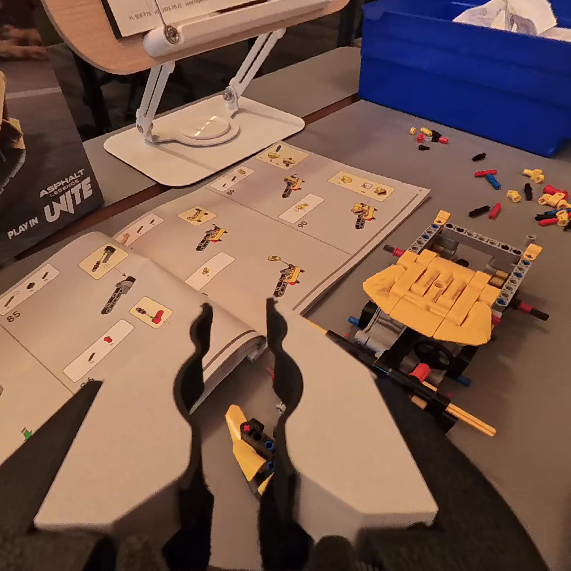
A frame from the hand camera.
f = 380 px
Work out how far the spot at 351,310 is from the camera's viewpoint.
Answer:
12 in
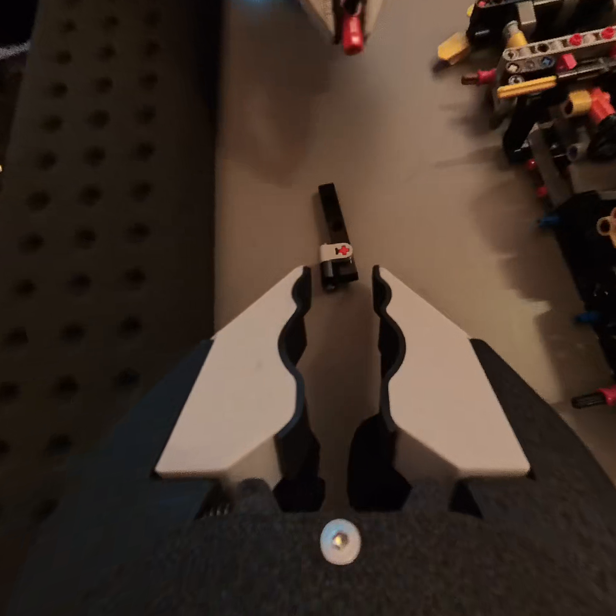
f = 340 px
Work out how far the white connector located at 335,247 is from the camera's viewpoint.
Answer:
6 in
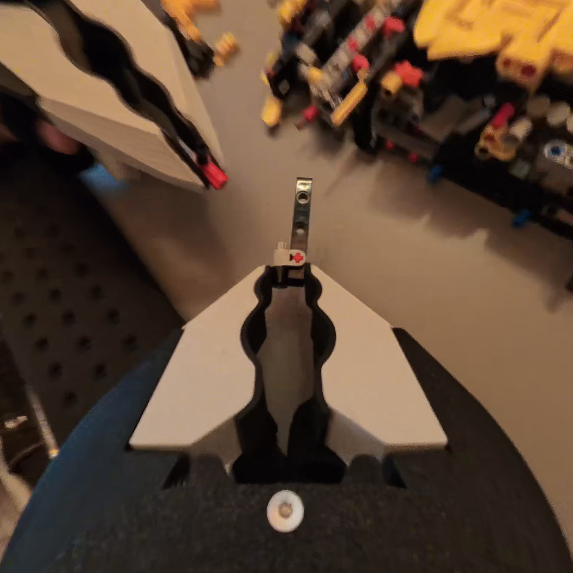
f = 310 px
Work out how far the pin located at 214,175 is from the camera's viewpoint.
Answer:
5 in
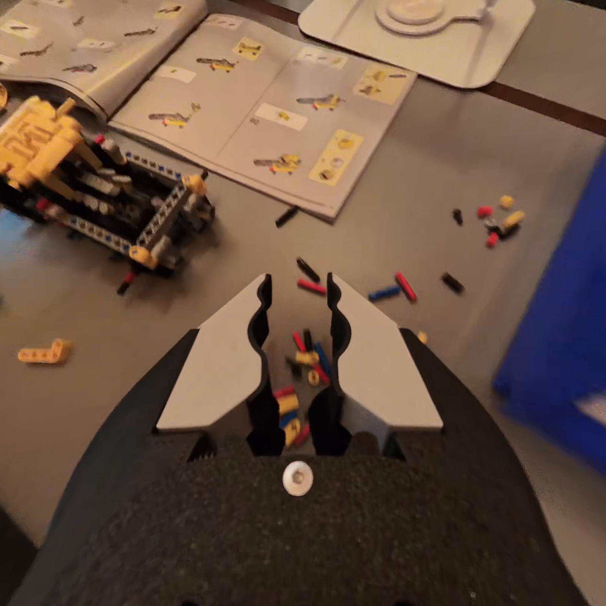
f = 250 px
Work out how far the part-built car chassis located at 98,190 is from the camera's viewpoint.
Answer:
8 in
